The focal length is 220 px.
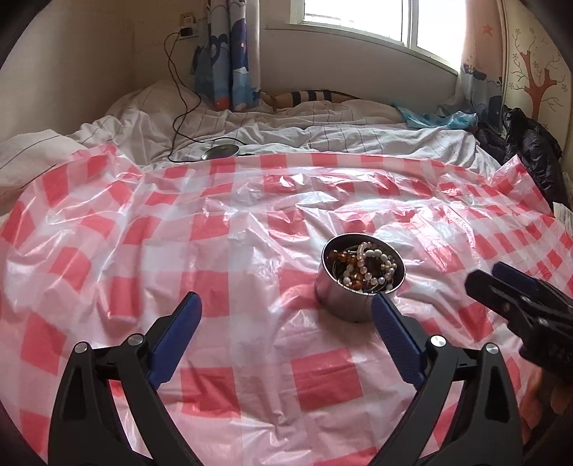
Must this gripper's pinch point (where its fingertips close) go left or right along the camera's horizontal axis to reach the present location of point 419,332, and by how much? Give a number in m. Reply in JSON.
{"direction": "right", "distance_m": 0.055}

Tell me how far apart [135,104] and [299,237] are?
2.159 ft

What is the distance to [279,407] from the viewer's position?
0.15 metres

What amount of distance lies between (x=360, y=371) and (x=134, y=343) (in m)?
0.18

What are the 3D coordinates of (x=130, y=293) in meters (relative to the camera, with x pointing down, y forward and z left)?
(0.071, 0.211, 0.184)

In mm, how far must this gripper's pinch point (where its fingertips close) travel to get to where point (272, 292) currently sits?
105

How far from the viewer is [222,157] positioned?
51.1 centimetres

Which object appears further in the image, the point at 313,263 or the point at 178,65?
the point at 178,65

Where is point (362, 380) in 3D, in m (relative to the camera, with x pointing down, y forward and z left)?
(0.133, 0.159, -0.070)

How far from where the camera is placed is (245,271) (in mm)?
249

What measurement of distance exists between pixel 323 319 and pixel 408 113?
3.283 feet

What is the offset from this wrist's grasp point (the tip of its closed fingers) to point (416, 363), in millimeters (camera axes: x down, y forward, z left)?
(12, -71, -48)

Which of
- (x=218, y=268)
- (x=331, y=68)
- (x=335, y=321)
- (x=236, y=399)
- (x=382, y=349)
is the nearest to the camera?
(x=236, y=399)

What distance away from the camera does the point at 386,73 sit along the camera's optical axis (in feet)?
2.60

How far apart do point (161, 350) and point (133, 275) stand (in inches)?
8.40

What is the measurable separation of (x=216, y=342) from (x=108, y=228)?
0.815 ft

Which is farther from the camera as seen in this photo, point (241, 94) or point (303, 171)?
point (241, 94)

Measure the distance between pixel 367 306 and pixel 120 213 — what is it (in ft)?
1.32

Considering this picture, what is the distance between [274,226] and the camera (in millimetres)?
312

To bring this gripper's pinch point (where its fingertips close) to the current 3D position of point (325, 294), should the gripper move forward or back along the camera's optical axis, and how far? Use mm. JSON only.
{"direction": "forward", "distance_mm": 93}

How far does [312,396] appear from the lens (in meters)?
0.15

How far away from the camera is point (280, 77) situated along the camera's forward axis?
796mm

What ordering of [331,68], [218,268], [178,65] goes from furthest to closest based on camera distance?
1. [331,68]
2. [178,65]
3. [218,268]

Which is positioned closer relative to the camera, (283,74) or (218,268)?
(218,268)

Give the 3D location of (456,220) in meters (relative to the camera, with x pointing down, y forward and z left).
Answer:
(-0.026, 0.342, -0.343)

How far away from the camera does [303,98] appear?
81.4 cm

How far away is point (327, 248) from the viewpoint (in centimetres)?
24.7
